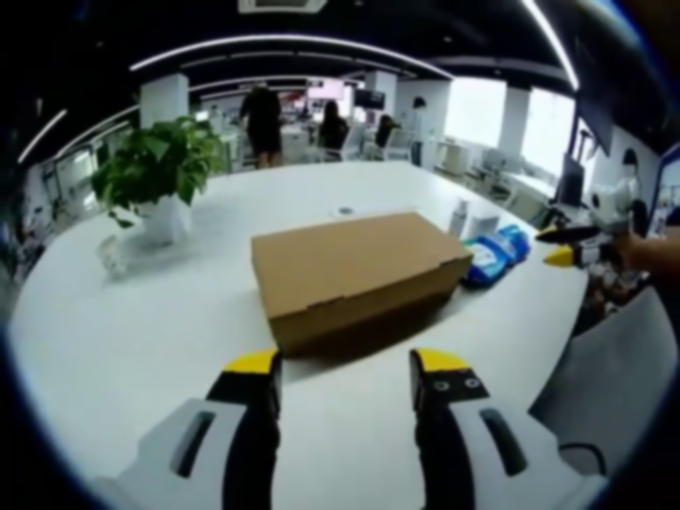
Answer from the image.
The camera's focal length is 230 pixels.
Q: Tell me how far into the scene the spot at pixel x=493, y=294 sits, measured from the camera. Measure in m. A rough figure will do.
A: 0.4
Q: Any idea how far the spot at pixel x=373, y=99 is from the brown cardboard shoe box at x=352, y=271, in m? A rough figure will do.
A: 4.1
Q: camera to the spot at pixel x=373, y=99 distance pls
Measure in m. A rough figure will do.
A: 3.3
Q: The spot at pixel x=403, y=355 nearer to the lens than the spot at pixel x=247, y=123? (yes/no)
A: yes
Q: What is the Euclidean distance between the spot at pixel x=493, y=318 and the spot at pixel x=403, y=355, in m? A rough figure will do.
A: 0.2
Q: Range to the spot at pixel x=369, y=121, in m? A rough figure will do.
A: 3.6
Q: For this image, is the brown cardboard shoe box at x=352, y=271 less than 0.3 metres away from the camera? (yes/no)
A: yes
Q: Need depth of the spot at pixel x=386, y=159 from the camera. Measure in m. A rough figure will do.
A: 2.9
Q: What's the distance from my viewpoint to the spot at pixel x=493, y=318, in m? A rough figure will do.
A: 0.3
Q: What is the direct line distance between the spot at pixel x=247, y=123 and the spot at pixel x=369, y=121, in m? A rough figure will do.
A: 2.2
